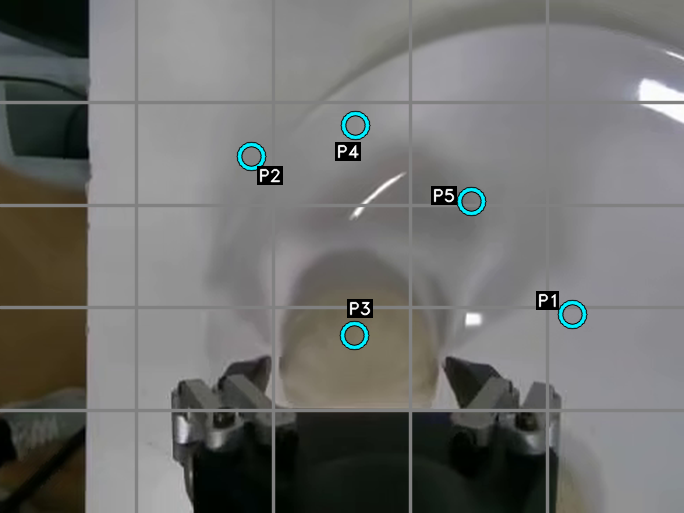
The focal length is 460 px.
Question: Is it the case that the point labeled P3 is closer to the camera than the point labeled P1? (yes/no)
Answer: Yes

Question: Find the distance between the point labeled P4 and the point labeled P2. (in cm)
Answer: 6.2 cm

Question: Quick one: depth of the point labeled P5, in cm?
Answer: 23.2 cm

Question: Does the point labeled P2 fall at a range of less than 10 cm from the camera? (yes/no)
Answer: No

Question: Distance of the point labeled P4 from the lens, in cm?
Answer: 21.8 cm

